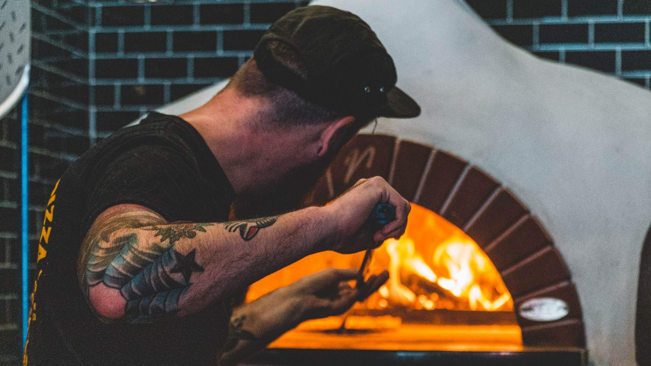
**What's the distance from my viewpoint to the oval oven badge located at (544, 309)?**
218.7 cm

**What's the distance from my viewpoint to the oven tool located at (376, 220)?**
137.2 cm

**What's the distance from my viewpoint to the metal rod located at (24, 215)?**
188.2 cm

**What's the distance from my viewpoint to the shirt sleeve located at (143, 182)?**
124.8 cm

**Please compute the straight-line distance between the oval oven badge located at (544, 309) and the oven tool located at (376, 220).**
100.5 cm

